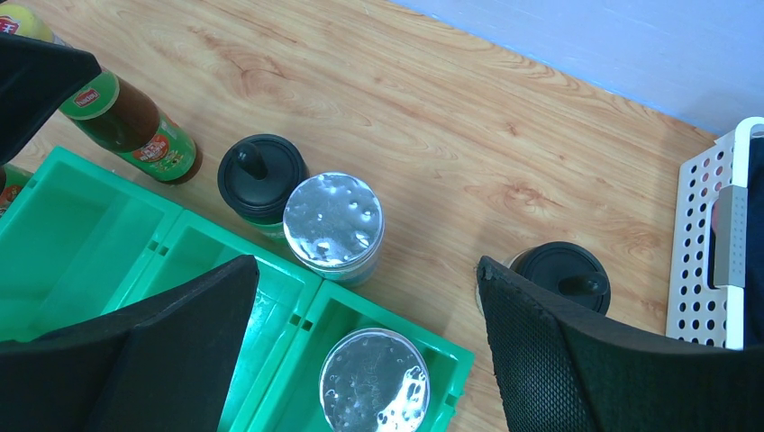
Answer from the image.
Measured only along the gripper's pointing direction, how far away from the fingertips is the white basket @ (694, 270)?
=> 9.5 centimeters
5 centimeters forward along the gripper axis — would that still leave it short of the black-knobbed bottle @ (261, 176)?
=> yes
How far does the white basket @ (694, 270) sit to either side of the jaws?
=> 27.6 centimeters right
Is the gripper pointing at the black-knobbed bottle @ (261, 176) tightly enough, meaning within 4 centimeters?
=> no
